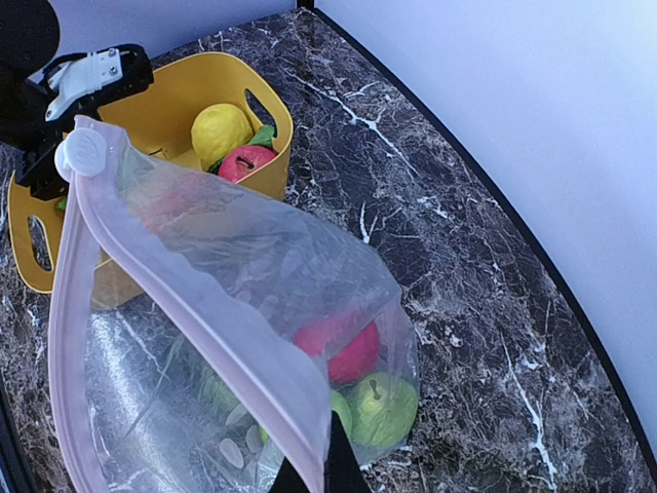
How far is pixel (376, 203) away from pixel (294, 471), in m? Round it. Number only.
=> 0.38
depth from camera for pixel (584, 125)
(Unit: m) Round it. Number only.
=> 0.29
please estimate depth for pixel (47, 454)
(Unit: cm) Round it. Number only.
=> 28
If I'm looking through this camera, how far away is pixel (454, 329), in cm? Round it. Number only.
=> 36
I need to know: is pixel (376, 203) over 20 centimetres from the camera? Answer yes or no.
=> Yes.
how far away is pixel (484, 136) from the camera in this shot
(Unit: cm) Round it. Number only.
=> 44
